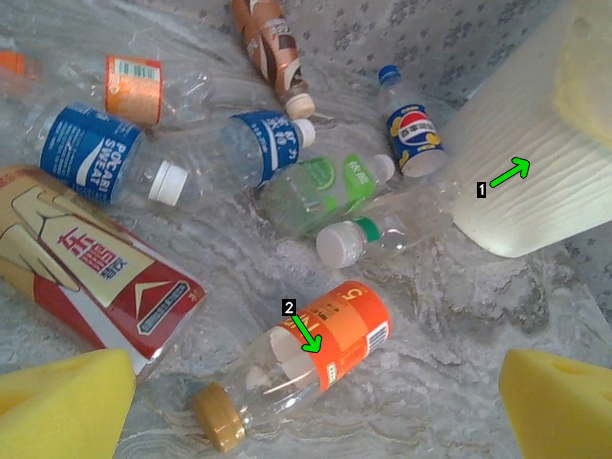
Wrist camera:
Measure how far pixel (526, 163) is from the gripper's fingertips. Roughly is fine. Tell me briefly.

41 cm away.

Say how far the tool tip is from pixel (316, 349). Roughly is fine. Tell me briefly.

Estimated at 17 cm.

